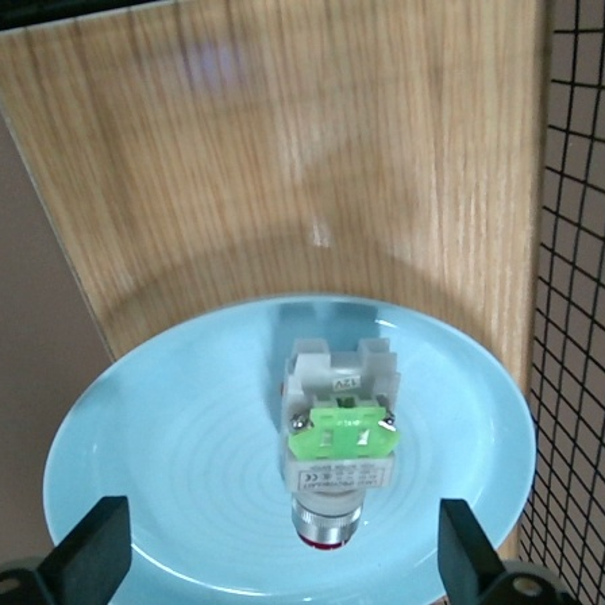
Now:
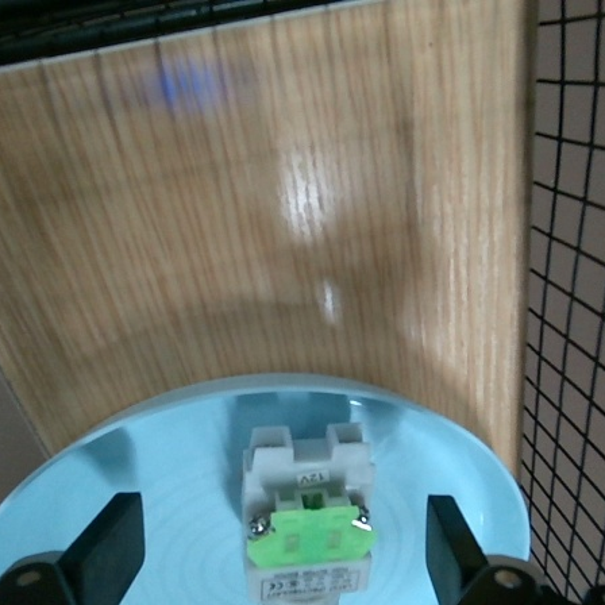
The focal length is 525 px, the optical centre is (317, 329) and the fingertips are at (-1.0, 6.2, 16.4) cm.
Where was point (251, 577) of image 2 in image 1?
[291, 467]
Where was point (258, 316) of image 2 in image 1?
[302, 241]
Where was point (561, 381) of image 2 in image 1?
[567, 306]
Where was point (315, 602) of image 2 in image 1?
[344, 496]
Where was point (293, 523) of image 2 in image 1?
[329, 419]
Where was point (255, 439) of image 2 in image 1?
[297, 348]
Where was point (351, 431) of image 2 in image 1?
[380, 345]
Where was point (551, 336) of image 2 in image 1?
[561, 267]
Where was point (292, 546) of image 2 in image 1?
[327, 441]
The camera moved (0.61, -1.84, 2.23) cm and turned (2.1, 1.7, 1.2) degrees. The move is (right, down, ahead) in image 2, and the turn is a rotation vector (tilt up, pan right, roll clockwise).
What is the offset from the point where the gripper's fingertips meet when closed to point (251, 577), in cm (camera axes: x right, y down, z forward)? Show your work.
Same point in image 1: (291, 467)
Lens distortion: small
Corrected for the turn = (291, 467) rotated by (-2.1, -1.7, -1.2) degrees = (278, 489)
Disparity in y = 489 - 577 = -88 px
Pixels from centre = 489 - 329 = 160 px
Depth = (focal length * move down - pixels from centre * move ahead) / disparity = (525 * (-1.84) - 160 * 2.23) / (-88) = (-966 - 356.8) / (-88) = -1322.8 / (-88) = 15.0 cm
Right of the camera = (x - centre x) * depth / focal length = (251 - 317) * 15.0 / 525 = -1.9 cm
Down from the camera = (y - centre y) * depth / focal length = (577 - 329) * 15.0 / 525 = 7.1 cm
From the fingertips = (right, down, depth) - fingertips = (-1.9, 7.1, 15.0) - (-1.0, 6.2, 16.4) = (-0.9, 0.9, -1.4) cm
Would the fingertips close on that exact spot? yes
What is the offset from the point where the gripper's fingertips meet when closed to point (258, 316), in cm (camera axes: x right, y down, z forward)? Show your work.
Same point in image 1: (302, 241)
Lens distortion: small
Corrected for the turn = (302, 241) rotated by (-2.1, -1.7, -1.2) degrees = (285, 261)
Disparity in y = 261 - 316 = -55 px
Pixels from centre = 261 - 329 = -68 px
Depth = (focal length * move down - pixels from centre * move ahead) / disparity = (525 * (-1.84) - (-68) * 2.23) / (-55) = (-966 - (-151.64)) / (-55) = -814.36 / (-55) = 14.8 cm
Right of the camera = (x - centre x) * depth / focal length = (258 - 317) * 14.8 / 525 = -1.7 cm
Down from the camera = (y - centre y) * depth / focal length = (316 - 329) * 14.8 / 525 = -0.4 cm
From the fingertips = (right, down, depth) - fingertips = (-1.7, -0.4, 14.8) - (-1.0, 6.2, 16.4) = (-0.7, -6.6, -1.6) cm
Would the fingertips close on that exact spot? no
